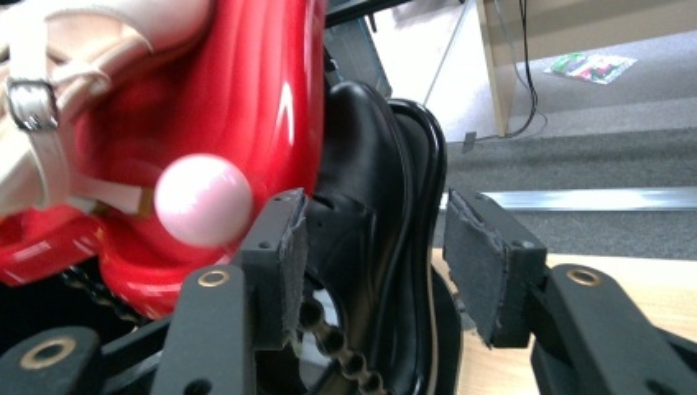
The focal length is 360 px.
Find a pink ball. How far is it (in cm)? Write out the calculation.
Position in the image: (204, 203)
Edges: (203, 155), (203, 246)
Apparent size = 246 - 155 = 91 px
Actual size: about 3.6 cm
Distance = focal length * actual size / apparent size = 360 * 3.6 / 91 = 14.2 cm
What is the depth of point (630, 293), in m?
0.354
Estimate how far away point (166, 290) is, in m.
0.140
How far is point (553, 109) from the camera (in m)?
1.575
